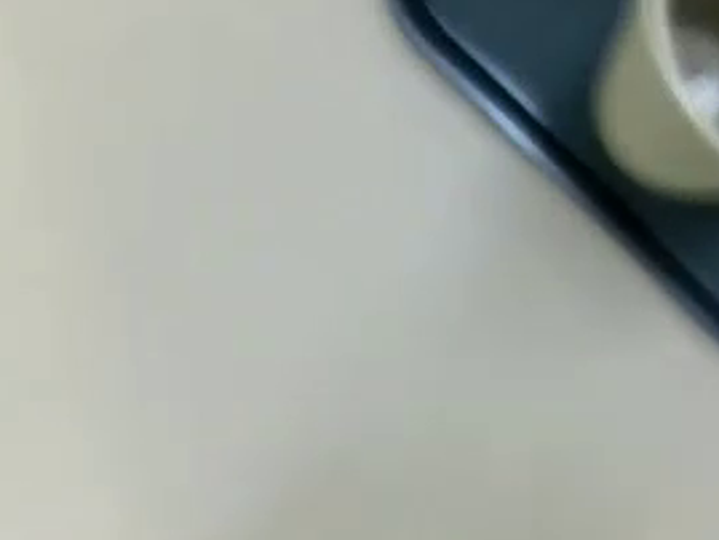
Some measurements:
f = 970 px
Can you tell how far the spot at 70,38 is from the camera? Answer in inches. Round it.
About 15 inches
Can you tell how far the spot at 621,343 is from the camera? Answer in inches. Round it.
About 14 inches
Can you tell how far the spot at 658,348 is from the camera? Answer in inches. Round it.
About 14 inches
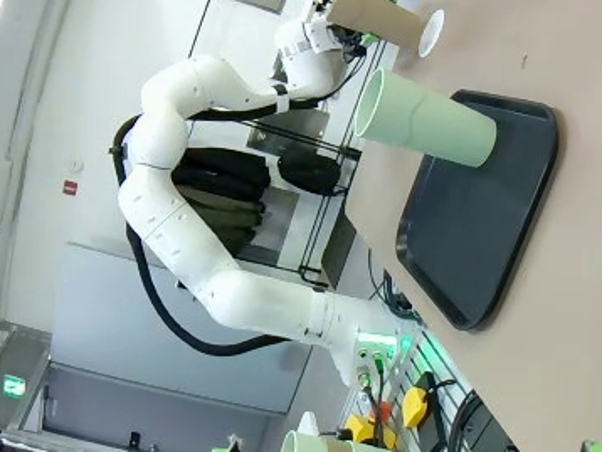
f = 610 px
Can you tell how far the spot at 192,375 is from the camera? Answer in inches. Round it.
About 180 inches
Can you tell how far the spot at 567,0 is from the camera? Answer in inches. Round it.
About 25 inches
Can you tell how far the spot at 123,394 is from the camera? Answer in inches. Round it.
About 191 inches
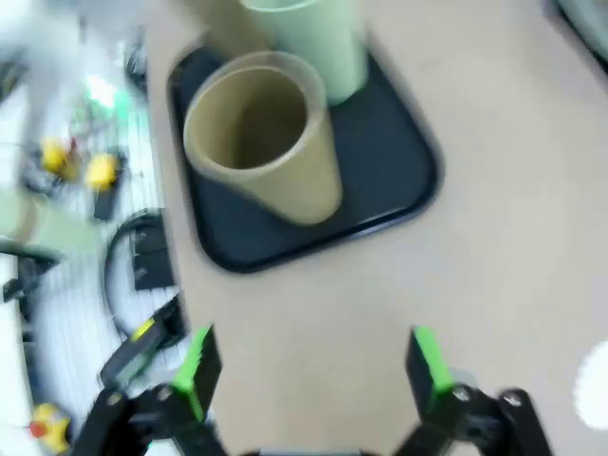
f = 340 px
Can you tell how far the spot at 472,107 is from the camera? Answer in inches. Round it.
About 13 inches
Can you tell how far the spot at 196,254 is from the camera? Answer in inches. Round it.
About 14 inches
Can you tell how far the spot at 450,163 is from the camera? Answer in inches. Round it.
About 13 inches
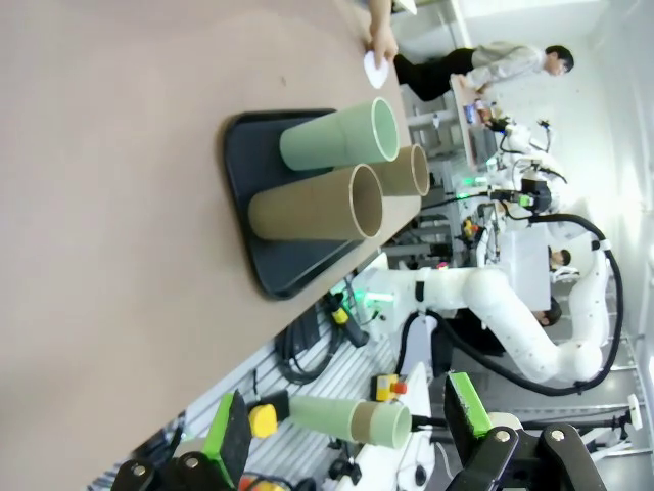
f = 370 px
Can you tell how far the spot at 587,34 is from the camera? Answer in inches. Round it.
About 123 inches
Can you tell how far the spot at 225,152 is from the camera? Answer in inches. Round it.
About 17 inches
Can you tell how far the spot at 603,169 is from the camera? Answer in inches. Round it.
About 152 inches
